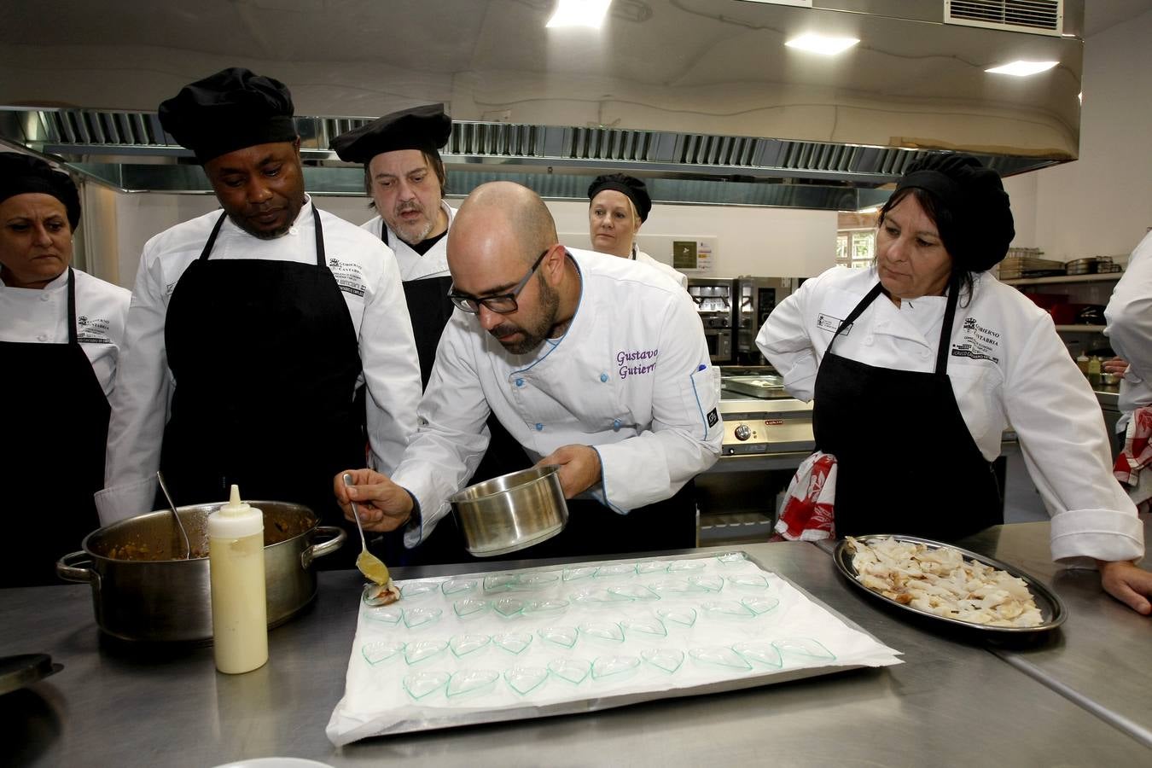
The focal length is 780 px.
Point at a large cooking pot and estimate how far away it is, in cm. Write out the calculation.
Pixel: (183, 584)
Endpoints: (61, 577), (342, 543)
Apparent span = sqrt((342 - 61)^2 + (577 - 543)^2) = 283 px
Actual span: about 38.0 cm
Depth = focal length * actual span / apparent span = 780 * 38.0 / 283 = 104.7 cm
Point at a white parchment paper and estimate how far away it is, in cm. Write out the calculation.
Pixel: (581, 640)
Endpoints: (351, 668), (889, 649)
Apparent span = sqrt((889 - 351)^2 + (668 - 649)^2) = 538 px
Actual span: about 70.7 cm
Depth = focal length * actual span / apparent span = 780 * 70.7 / 538 = 102.5 cm
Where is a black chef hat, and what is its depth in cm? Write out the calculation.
Pixel: (229, 113)
Endpoints: (160, 121), (292, 106)
Apparent span = sqrt((292 - 160)^2 + (121 - 106)^2) = 133 px
Actual span: about 25.2 cm
Depth = focal length * actual span / apparent span = 780 * 25.2 / 133 = 147.8 cm
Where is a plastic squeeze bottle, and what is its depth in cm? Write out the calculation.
Pixel: (239, 585)
Endpoints: (234, 486), (241, 670)
Apparent span = sqrt((241 - 234)^2 + (670 - 486)^2) = 184 px
Actual span: about 22.8 cm
Depth = focal length * actual span / apparent span = 780 * 22.8 / 184 = 96.7 cm
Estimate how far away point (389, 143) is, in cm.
198.0
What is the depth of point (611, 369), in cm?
150.8
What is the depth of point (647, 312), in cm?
152.5
